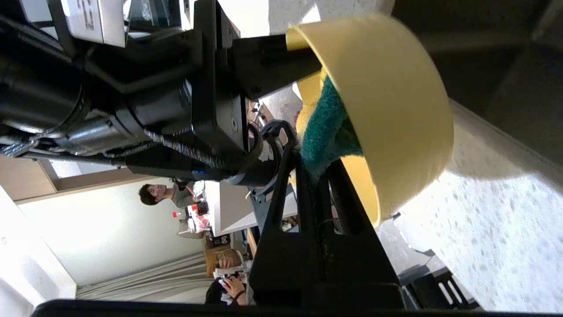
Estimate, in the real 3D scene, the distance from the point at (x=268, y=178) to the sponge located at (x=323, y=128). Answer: 37.9 centimetres.
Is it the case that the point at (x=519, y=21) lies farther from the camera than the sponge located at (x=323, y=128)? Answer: Yes.
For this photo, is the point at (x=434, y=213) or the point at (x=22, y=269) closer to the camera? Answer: The point at (x=434, y=213).
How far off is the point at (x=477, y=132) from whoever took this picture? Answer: 17.3 centimetres.
